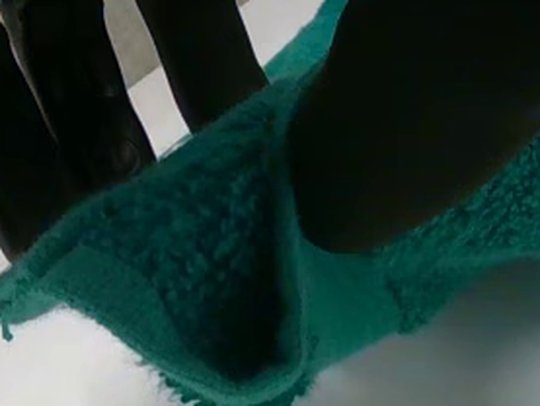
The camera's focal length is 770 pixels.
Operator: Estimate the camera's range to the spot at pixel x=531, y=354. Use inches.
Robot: 7.4 in
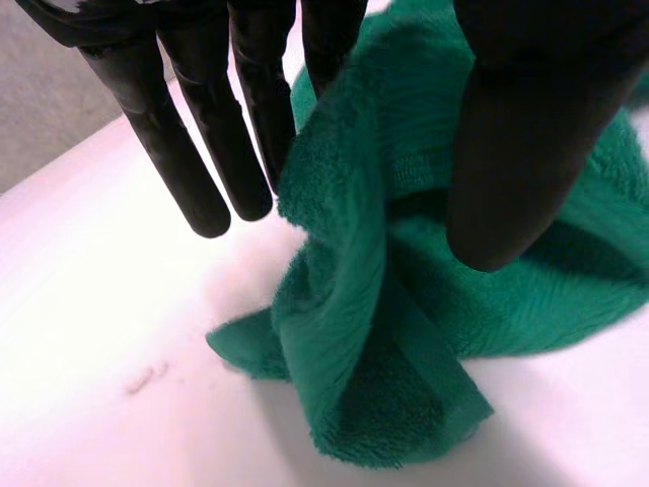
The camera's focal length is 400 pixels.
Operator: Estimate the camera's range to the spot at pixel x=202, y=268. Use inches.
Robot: 9.9 in
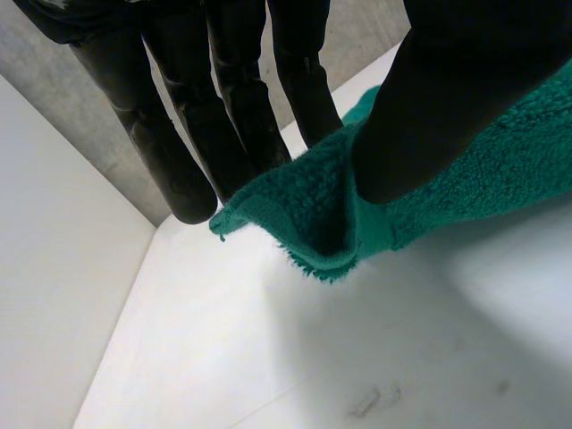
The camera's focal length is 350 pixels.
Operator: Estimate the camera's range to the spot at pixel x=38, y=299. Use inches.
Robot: 14.6 in
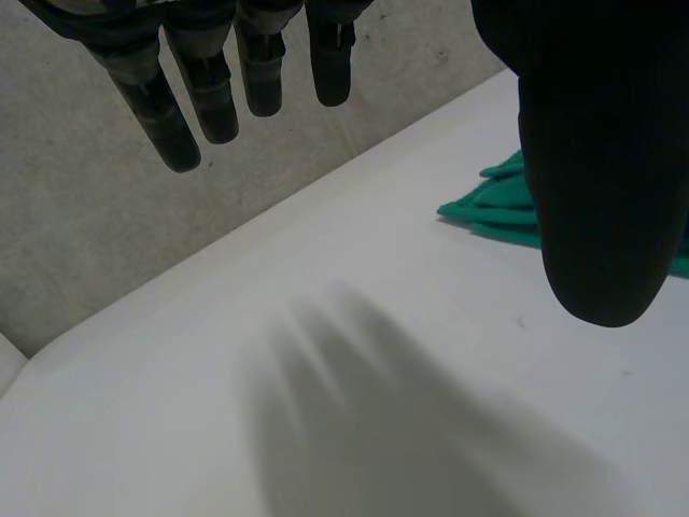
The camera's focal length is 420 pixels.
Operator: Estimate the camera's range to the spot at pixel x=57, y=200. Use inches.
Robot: 22.0 in
